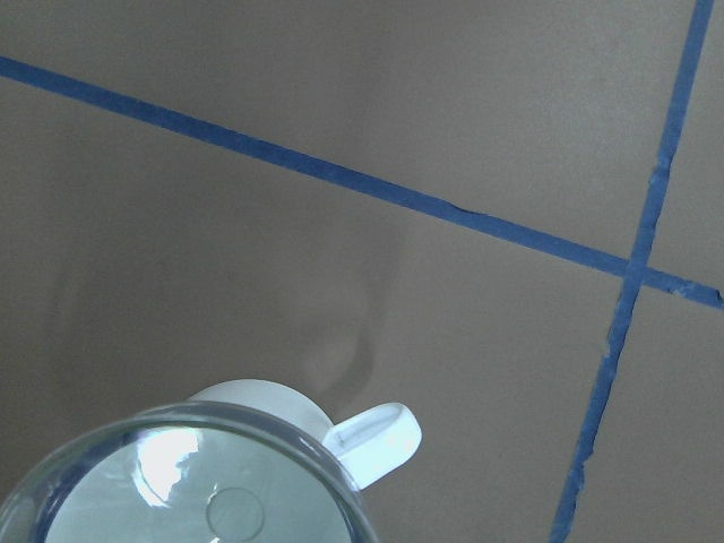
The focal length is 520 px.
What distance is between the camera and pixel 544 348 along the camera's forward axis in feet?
0.880

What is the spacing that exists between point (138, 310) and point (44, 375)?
0.181ft

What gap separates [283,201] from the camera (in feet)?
0.868

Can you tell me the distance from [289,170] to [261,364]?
3.88 inches

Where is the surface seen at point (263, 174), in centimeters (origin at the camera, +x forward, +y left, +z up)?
(26.5, 5.0, 5.0)

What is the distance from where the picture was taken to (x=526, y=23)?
273mm

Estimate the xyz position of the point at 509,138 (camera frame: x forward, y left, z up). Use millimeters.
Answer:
(271, -76, 70)

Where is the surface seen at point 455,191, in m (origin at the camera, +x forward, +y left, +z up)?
(0.269, -0.048, 0.042)

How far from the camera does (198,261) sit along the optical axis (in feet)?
0.860

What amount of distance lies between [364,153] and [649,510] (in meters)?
0.234

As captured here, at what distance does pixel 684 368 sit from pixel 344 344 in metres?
0.177

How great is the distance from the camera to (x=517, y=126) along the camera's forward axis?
271 mm

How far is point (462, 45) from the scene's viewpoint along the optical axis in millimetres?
271

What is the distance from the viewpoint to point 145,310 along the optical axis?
26.0 centimetres

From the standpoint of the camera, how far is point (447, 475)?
0.867ft

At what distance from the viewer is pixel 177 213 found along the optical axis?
10.32 inches

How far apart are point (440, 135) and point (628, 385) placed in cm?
16.1

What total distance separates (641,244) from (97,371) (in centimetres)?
28.3
